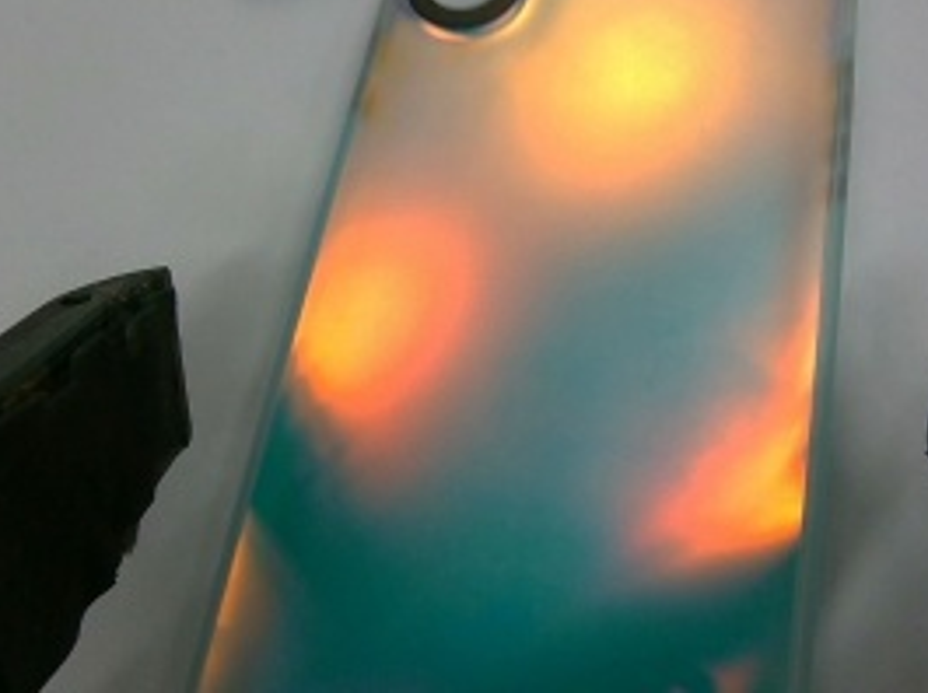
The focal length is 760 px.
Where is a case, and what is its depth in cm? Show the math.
Position in the image: (586, 288)
Opposite edges: (304, 274), (835, 314)
Size in pixels = √((835 − 304)² + (314 − 274)²) = 533 px
True size ≈ 8.0 cm
Distance = focal length × true size / size in pixels = 760 × 8.0 / 533 = 11.4 cm
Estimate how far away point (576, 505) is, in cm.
10.4
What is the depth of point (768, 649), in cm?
9.6
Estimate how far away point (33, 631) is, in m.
0.06
